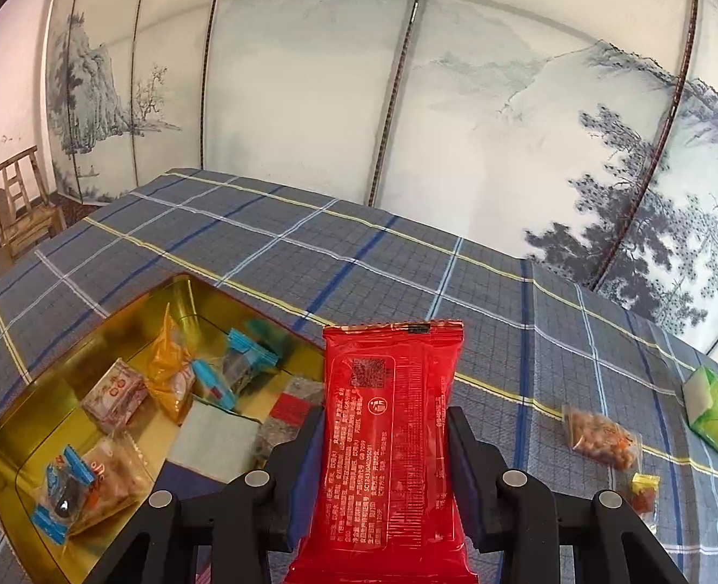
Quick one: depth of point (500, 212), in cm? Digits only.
58.8

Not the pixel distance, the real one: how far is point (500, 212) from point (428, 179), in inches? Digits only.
6.0

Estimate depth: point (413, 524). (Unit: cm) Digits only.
8.4

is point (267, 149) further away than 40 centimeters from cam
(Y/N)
Y.

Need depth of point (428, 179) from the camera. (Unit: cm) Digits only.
61.8

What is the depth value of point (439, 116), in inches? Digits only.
21.3

